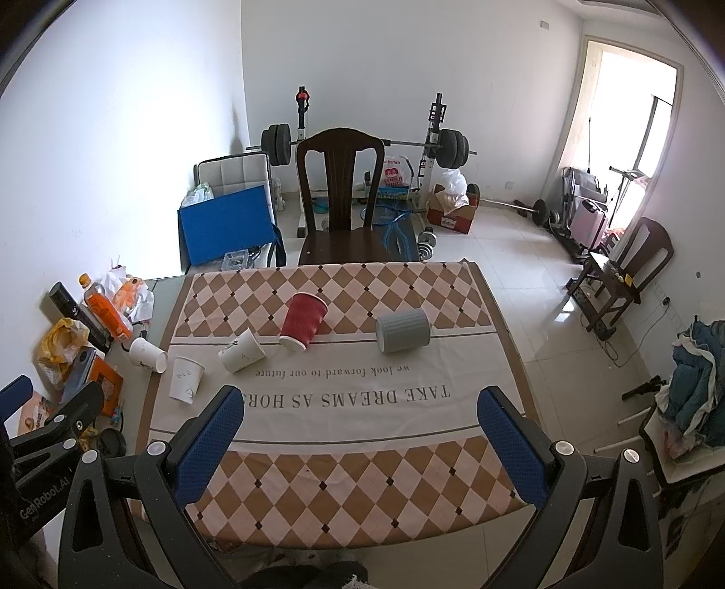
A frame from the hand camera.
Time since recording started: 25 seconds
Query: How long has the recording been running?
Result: 25 seconds
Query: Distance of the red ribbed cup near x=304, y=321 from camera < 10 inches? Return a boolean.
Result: False
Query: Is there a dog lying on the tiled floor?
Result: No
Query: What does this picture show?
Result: Two black robot arms reach over a table with a diamond-patterned cloth and several cups on it, in a white-walled room with chairs and weightlifting gear.
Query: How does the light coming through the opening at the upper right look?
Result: Very bright and washed out
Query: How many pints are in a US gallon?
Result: 8 pints
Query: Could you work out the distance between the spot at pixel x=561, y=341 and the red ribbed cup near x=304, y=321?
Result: I get 69 inches.
